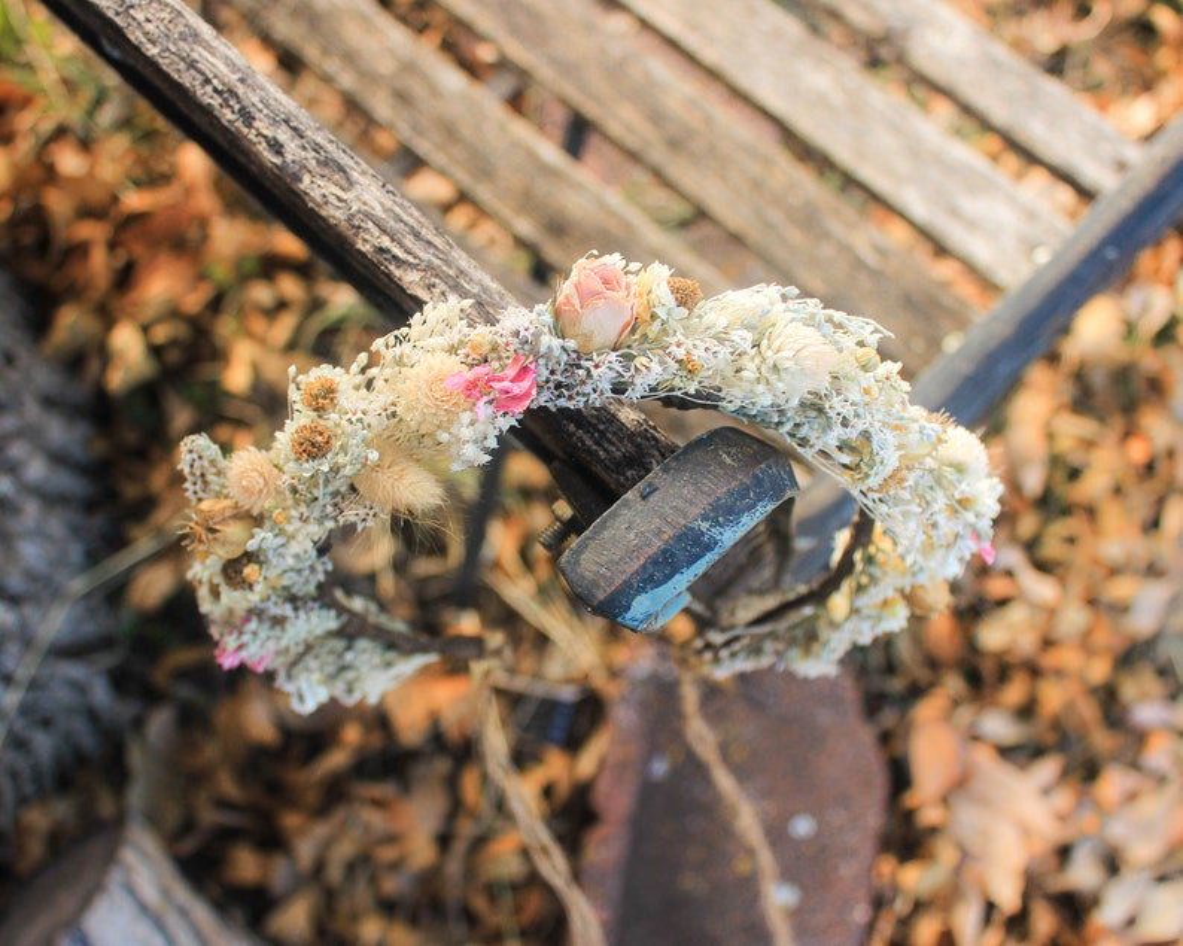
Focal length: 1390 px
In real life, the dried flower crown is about 205 mm long.
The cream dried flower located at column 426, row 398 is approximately 24 mm in width.
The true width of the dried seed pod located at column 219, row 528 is 17 mm.
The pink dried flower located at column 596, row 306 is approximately 21 mm in width.
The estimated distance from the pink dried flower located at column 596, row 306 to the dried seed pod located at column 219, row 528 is 124 mm.
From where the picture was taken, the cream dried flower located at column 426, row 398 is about 351 mm away.
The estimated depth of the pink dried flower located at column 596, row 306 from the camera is 345 mm.
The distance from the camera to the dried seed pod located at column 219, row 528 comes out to 383 mm.
